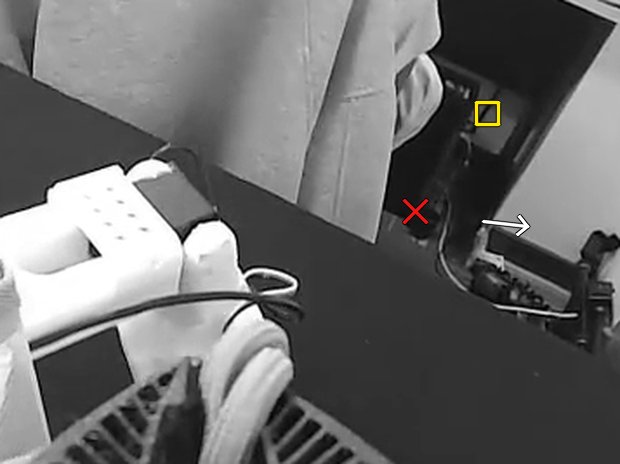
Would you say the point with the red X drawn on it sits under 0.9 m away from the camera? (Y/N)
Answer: N
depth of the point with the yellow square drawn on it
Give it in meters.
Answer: 2.1 m
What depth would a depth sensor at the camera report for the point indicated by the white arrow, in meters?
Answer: 2.1 m
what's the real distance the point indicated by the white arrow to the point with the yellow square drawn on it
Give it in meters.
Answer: 0.3 m
